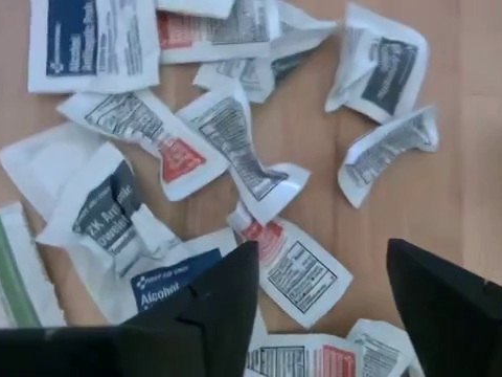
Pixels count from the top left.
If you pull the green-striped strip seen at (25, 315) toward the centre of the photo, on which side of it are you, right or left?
Right

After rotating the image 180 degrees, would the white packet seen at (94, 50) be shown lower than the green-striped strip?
Yes

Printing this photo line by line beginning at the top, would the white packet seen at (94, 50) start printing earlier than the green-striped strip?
Yes

